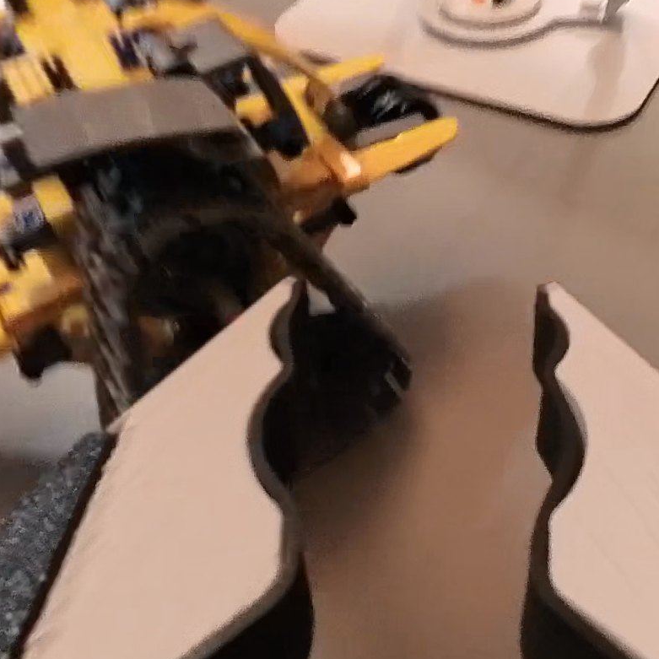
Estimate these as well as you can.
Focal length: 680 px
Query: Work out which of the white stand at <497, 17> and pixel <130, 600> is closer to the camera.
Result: pixel <130, 600>
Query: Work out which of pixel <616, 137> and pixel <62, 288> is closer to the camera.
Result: pixel <62, 288>
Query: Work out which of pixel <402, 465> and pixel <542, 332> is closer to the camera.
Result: pixel <542, 332>
